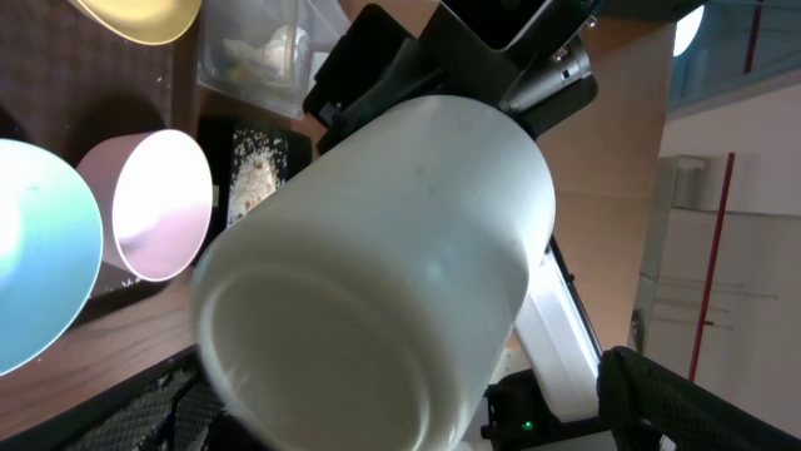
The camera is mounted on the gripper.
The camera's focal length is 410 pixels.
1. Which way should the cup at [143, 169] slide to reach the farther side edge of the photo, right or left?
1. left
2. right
2. right
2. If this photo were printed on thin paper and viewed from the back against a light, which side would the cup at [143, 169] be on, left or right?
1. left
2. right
2. right
